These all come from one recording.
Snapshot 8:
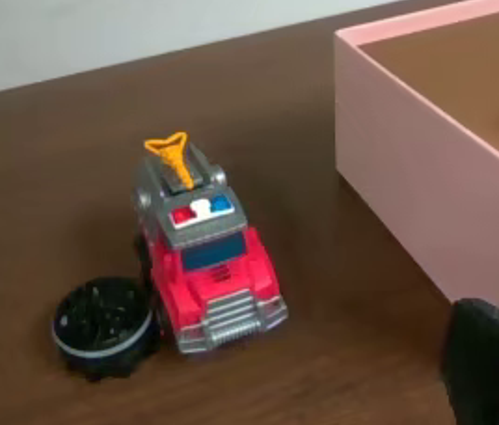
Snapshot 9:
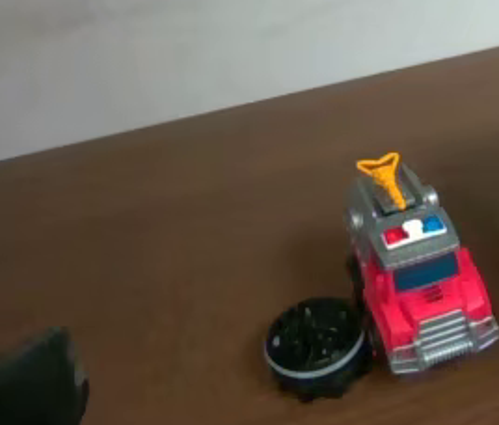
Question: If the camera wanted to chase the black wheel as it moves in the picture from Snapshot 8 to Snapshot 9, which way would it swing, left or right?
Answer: Right

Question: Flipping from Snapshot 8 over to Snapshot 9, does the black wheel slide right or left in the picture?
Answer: Right

